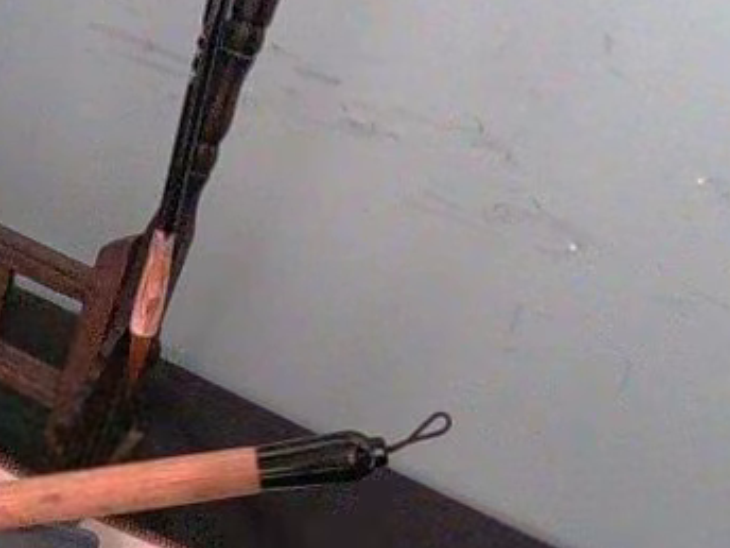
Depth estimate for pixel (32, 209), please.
about 18.7 in
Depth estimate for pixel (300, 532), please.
about 15.0 in
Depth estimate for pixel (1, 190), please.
about 18.8 in
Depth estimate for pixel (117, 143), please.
about 18.0 in
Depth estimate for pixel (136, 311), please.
about 11.0 in
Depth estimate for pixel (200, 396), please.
about 17.9 in
